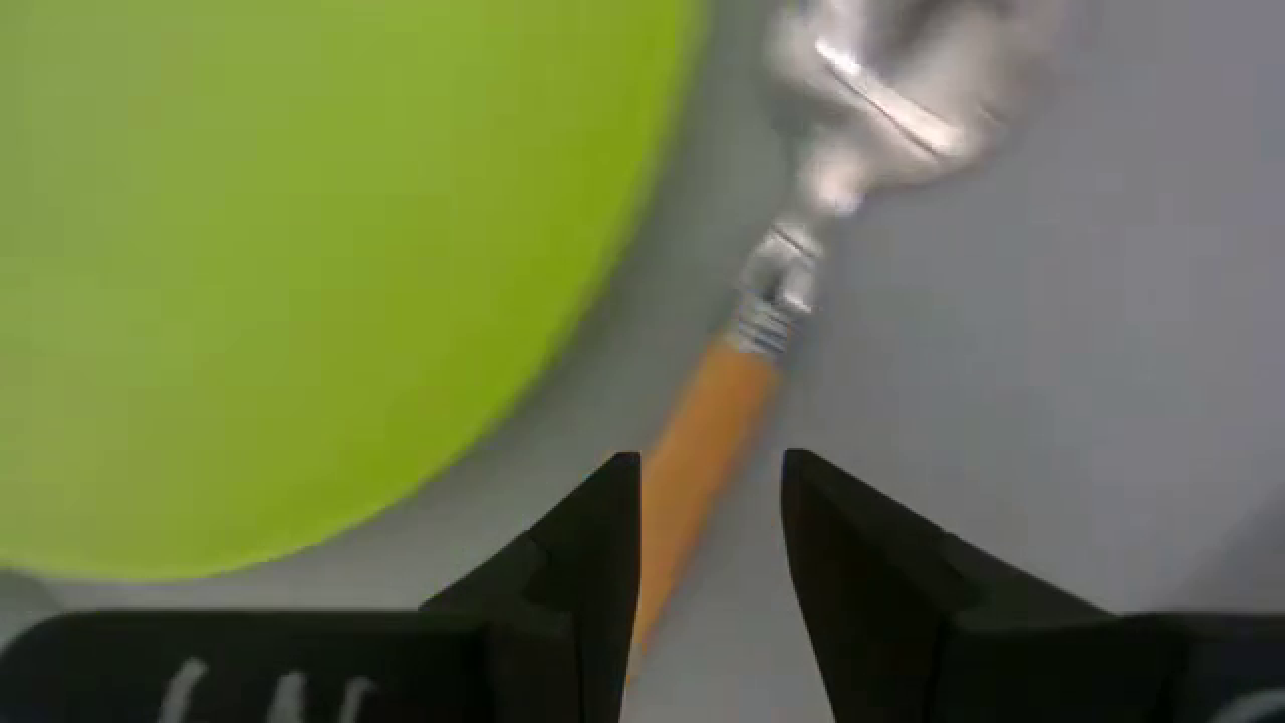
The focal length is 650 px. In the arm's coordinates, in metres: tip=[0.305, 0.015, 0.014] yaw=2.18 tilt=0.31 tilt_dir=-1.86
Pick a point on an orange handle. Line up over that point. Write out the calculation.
Orange handle: pixel (689, 464)
Spot straight below the gripper: (716, 453)
Offset right in the image ≈ -0.005 m
Offset up in the image ≈ -0.003 m
Image right, in the arm's axes = (cos(yaw), sin(yaw)) = (cos(2.18), sin(2.18)) = (-0.572, 0.820)
Image up, in the arm's axes = (-sin(yaw), cos(yaw)) = (-0.820, -0.572)
Move = offset right × image right + offset up × image up = -0.005 × (-0.572, 0.820) + (-0.003) × (-0.820, -0.572) = (0.005, -0.002) m
Goal = tip + move = (0.305, 0.015) + (0.005, -0.002) = (0.310, 0.013) m
Distance to move = √(0.005² + (-0.002)²) = 0.005 m
Lined up to begin with (within 0.02 m)? 0.005 < 0.02, so yes
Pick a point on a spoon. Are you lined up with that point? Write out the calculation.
Spoon: pixel (908, 77)
Spot straight below the gripper: (716, 453)
Offset right in the image ≈ 0.033 m
Offset up in the image ≈ 0.068 m
Image right, in the arm's axes = (cos(yaw), sin(yaw)) = (cos(2.18), sin(2.18)) = (-0.572, 0.820)
Image up, in the arm's axes = (-sin(yaw), cos(yaw)) = (-0.820, -0.572)
Move = offset right × image right + offset up × image up = 0.033 × (-0.572, 0.820) + 0.068 × (-0.820, -0.572) = (-0.075, -0.012) m
Goal = tip + move = (0.305, 0.015) + (-0.075, -0.012) = (0.230, 0.003) m
Distance to move = √((-0.075)² + (-0.012)²) = 0.076 m
Lined up (within 0.02 m)? 0.076 ≥ 0.02, so no
